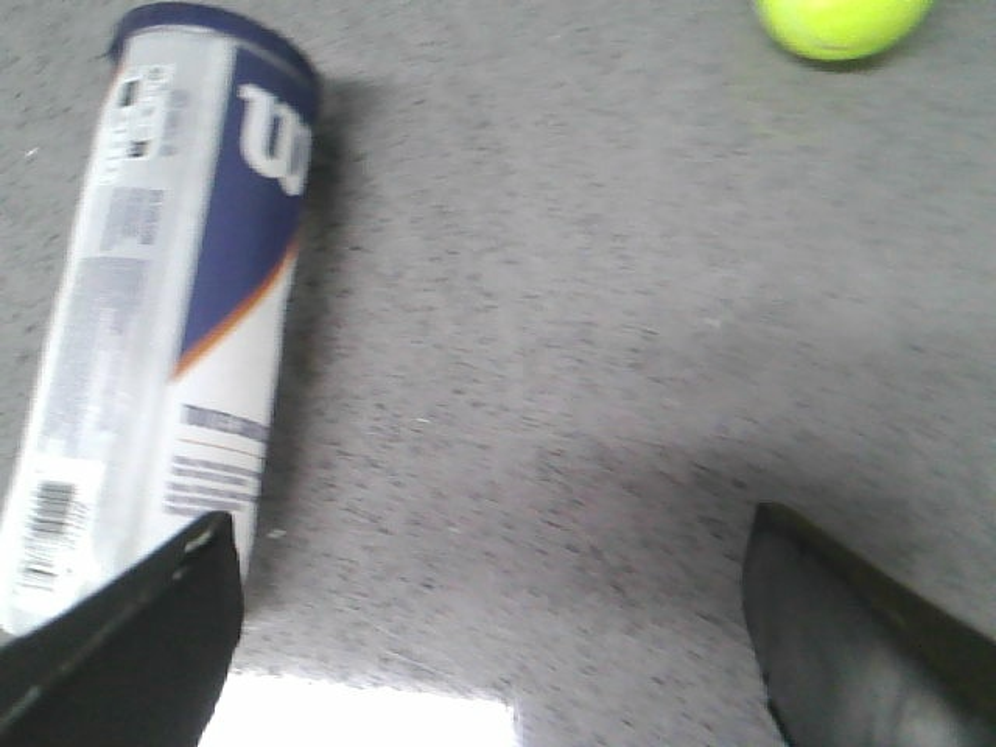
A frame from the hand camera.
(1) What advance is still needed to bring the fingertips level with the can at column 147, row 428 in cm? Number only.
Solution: 11.8
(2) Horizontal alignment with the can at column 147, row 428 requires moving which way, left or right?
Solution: left
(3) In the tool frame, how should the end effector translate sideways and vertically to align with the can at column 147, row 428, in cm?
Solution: 11.1 to the left, then 3.5 down
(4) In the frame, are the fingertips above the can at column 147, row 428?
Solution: no
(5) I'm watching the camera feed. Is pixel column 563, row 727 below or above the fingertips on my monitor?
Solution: below
